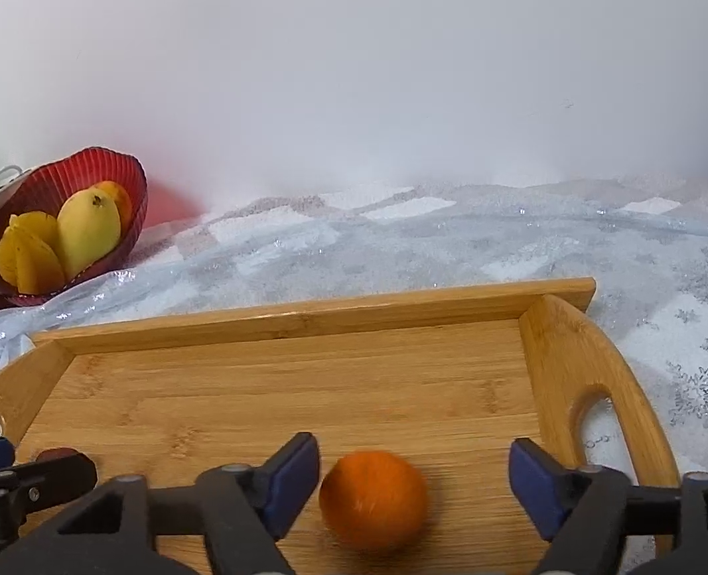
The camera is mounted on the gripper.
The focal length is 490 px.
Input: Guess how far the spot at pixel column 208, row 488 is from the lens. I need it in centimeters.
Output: 8.8 centimeters
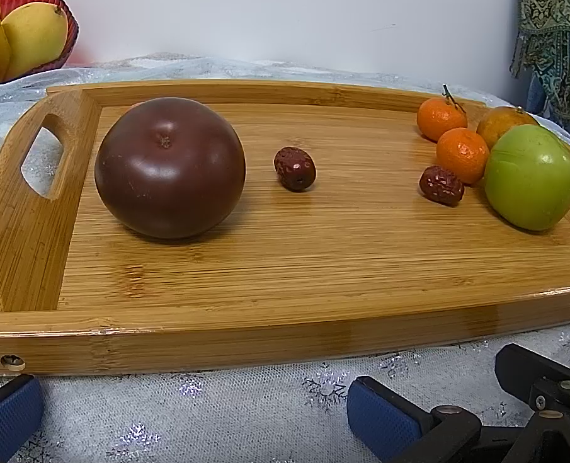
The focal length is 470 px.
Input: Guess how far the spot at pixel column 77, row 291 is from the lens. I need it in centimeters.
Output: 16.6 centimeters
